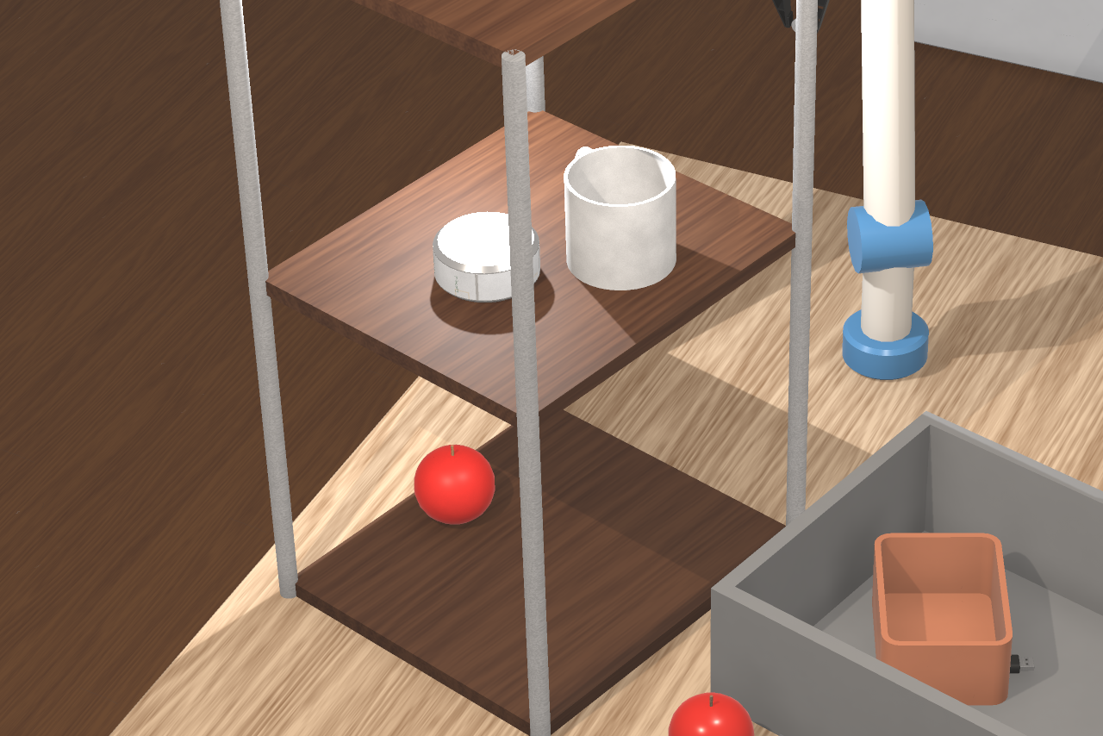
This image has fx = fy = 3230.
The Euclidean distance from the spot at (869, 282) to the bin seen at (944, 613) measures 0.37 m.
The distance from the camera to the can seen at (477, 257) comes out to 2.55 m.
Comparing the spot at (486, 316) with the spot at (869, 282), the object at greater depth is the spot at (869, 282).
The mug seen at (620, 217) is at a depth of 2.53 m.
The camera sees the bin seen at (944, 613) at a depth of 2.74 m.
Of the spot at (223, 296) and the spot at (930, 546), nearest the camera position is the spot at (930, 546).
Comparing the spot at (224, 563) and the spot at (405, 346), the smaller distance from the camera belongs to the spot at (405, 346).
